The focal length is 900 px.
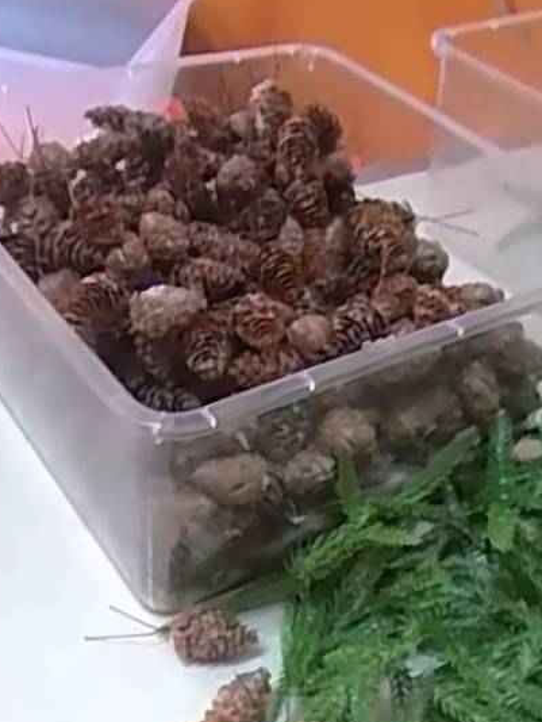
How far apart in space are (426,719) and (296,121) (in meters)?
0.337

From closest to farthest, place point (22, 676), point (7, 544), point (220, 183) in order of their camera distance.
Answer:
point (22, 676)
point (7, 544)
point (220, 183)

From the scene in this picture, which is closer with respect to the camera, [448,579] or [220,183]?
[448,579]

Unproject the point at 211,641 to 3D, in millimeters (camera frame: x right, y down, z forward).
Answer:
(-26, 123, 390)

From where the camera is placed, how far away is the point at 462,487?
477mm

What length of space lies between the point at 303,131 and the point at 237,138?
47 mm

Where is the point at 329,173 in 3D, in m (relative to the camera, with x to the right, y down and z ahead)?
(0.035, -0.113, 0.556)

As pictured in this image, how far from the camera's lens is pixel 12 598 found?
0.415 m

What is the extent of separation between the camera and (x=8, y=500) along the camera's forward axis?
46.0 cm

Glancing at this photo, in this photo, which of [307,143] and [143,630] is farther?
[307,143]

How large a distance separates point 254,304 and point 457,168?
43.8 centimetres

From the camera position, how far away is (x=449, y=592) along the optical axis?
0.410 meters

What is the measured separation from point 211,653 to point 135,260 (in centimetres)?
19.6

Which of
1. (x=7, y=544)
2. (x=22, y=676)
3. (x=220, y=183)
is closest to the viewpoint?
(x=22, y=676)

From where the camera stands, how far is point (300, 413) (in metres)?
0.416

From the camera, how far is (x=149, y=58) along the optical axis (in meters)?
1.029

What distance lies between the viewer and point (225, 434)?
38.9 cm

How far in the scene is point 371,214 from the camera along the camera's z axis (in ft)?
1.682

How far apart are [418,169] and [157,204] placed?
1.321 feet

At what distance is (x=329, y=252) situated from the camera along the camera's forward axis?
0.498 metres

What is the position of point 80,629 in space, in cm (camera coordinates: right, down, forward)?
(-8.7, 12.2, 40.2)

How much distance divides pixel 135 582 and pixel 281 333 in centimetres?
13.5

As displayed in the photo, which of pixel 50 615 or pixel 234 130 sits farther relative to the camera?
pixel 234 130
